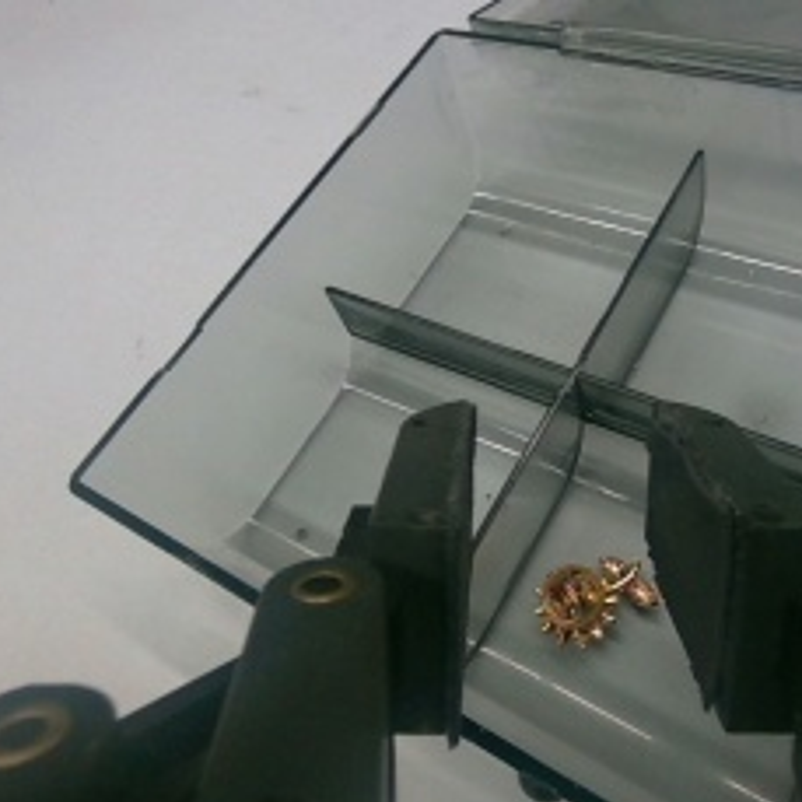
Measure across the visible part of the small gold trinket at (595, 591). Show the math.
True size ≈ 1.3 cm
Endpoints: (590, 564), (604, 640)
Size in the image = sqrt((604 - 590)^2 + (640 - 564)^2) = 77 px
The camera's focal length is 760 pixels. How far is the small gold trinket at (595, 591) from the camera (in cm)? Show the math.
Depth = focal length * true size / size in the image = 760 * 1.3 / 77 = 12.8 cm
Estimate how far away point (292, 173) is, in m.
0.228
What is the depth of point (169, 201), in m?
0.235
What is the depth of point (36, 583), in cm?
17.3
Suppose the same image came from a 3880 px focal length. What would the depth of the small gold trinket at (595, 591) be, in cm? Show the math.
Depth = focal length * true size / size in the image = 3880 * 1.3 / 77 = 65.5 cm
